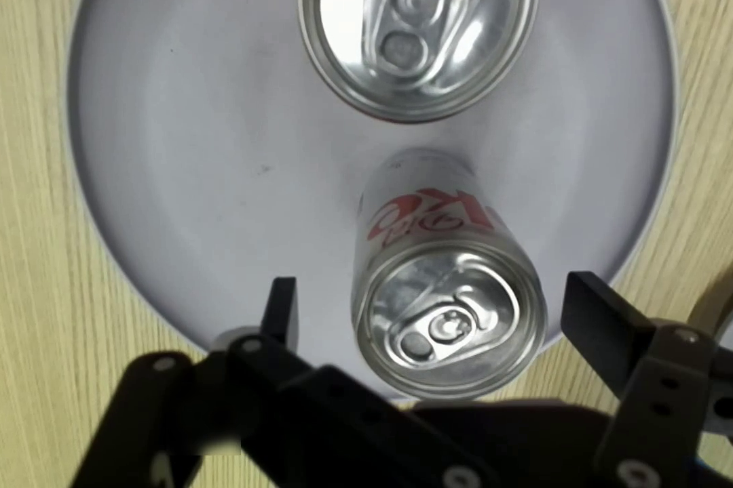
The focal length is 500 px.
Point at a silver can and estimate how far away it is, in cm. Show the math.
Location: (449, 309)
Opposite edges: (354, 331), (508, 232)
Span in the image = sqrt((508 - 354)^2 + (331 - 232)^2) = 183 px
Real span: about 5.2 cm
Distance = focal length * real span / span in the image = 500 * 5.2 / 183 = 14.2 cm
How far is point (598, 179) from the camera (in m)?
0.224
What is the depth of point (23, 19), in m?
0.228
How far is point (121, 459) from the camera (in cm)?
8.3
